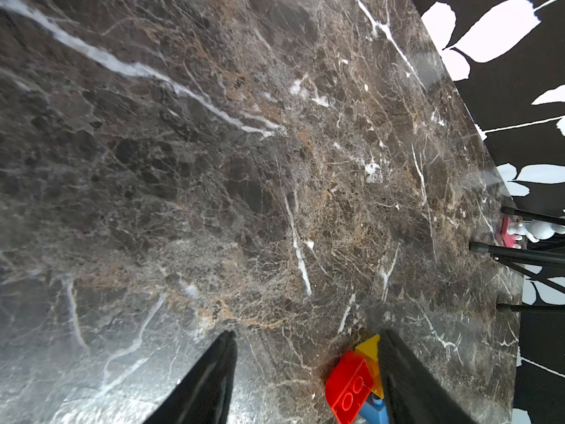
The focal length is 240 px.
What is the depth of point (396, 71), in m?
0.299
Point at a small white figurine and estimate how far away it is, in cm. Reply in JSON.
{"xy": [539, 230], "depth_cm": 48.8}
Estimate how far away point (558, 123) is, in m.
0.428
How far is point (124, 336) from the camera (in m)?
0.131
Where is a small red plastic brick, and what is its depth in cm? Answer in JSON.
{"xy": [350, 380], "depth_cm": 20.5}
